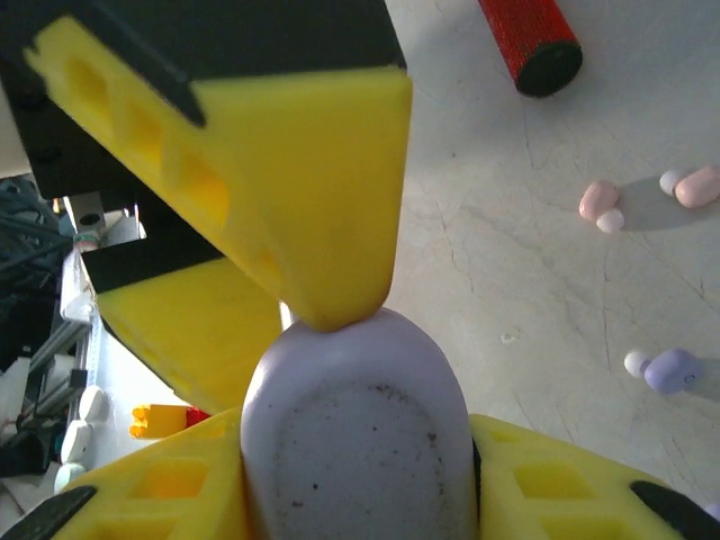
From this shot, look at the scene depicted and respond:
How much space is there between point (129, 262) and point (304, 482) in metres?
0.090

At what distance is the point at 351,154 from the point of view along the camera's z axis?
0.061 m

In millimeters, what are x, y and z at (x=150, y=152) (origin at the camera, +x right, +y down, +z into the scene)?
(-29, -17, 63)

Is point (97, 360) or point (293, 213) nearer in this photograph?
point (293, 213)

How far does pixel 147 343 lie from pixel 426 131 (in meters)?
0.277

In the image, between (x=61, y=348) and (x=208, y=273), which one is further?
(x=61, y=348)

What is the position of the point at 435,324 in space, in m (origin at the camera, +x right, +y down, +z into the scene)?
(0.053, 0.035, 0.289)

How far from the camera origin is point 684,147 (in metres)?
0.215

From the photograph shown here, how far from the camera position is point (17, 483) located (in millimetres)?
808

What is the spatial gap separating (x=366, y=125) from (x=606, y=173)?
0.225 metres

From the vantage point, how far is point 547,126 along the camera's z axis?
0.882 feet

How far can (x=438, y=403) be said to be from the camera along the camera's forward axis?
0.213ft

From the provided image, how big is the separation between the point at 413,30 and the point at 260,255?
382 mm

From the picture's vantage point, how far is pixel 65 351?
837 mm

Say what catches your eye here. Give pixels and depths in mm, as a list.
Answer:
- red cylinder (529,41): 249 mm
- lavender charging case (354,440): 64 mm

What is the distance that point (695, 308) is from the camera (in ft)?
0.643

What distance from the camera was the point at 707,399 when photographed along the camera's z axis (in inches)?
7.31

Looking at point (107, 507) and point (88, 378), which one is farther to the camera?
point (88, 378)
